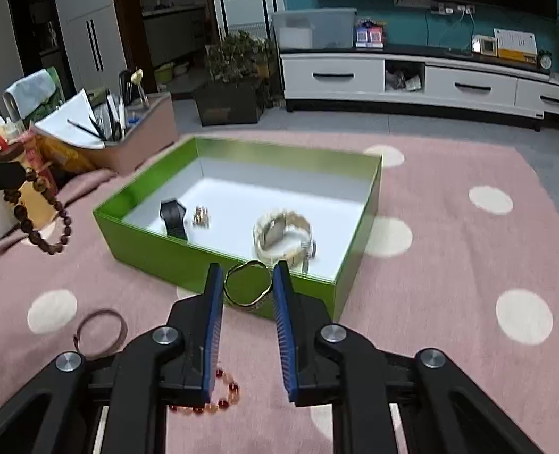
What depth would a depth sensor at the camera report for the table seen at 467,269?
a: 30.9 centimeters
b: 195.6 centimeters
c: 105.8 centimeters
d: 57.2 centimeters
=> a
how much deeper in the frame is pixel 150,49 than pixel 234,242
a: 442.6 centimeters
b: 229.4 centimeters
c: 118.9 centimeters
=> b
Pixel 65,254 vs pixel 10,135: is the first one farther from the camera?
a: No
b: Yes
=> a
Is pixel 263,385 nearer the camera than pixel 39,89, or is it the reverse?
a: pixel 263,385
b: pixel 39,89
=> a
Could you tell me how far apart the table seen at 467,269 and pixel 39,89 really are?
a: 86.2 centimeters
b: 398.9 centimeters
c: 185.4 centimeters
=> a
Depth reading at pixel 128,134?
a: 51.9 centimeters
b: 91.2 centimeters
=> a
